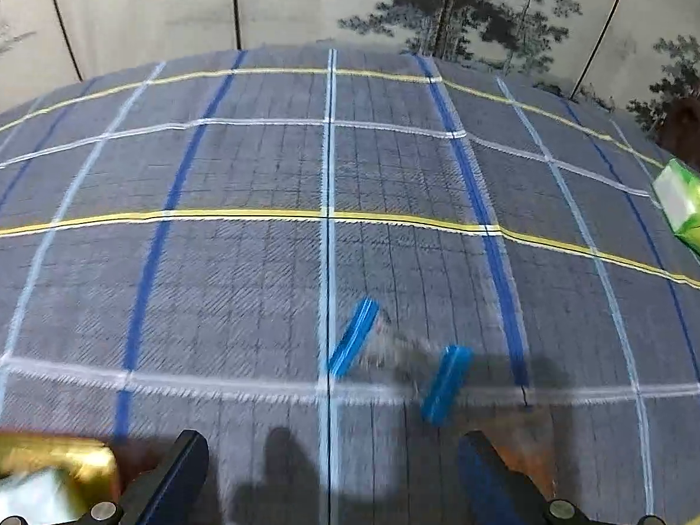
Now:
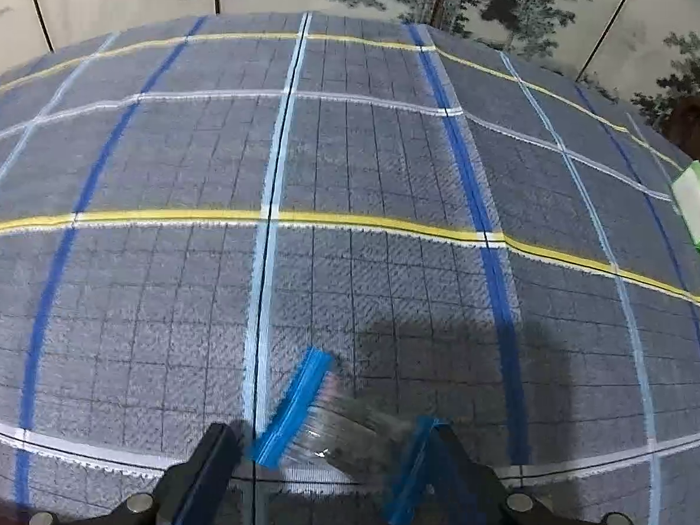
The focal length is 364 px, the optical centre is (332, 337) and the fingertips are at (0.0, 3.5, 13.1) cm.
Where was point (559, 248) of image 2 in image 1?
[545, 235]
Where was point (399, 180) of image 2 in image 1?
[420, 189]
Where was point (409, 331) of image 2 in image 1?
[434, 291]
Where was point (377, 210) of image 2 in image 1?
[405, 210]
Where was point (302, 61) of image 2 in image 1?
[335, 94]
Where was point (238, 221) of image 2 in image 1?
[305, 217]
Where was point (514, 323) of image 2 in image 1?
[510, 288]
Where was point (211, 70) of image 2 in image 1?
[261, 101]
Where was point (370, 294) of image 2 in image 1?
[404, 267]
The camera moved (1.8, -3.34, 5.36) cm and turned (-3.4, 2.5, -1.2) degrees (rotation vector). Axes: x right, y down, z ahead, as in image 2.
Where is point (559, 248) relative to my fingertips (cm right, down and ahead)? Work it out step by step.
Match in image 1: (545, 235)
Lens distortion: too large to triangulate
Estimated depth ≈ 17.2 cm
Right of the camera ≈ 12.7 cm
Down from the camera ≈ -5.0 cm
Offset = (right, down, depth) - fingertips = (12.7, -5.0, 17.2) - (0.0, 3.5, 13.1) = (12.7, -8.5, 4.1) cm
Between the fingers? no
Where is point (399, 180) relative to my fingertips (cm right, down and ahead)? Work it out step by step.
Match in image 1: (420, 189)
Lens distortion: too large to triangulate
Estimated depth ≈ 17.3 cm
Right of the camera ≈ 3.4 cm
Down from the camera ≈ -8.1 cm
Offset = (right, down, depth) - fingertips = (3.4, -8.1, 17.3) - (0.0, 3.5, 13.1) = (3.4, -11.6, 4.2) cm
Between the fingers? no
